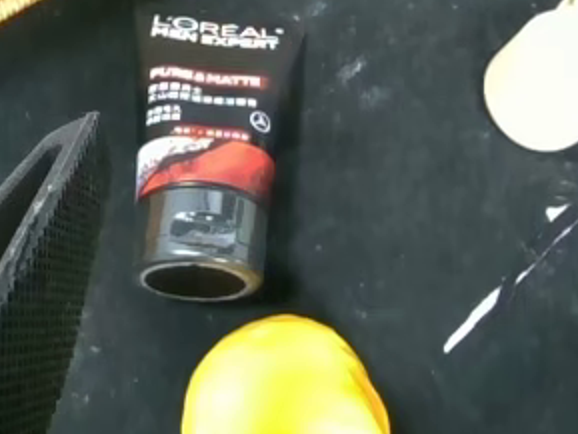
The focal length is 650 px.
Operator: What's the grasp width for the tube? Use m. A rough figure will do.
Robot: 0.05m
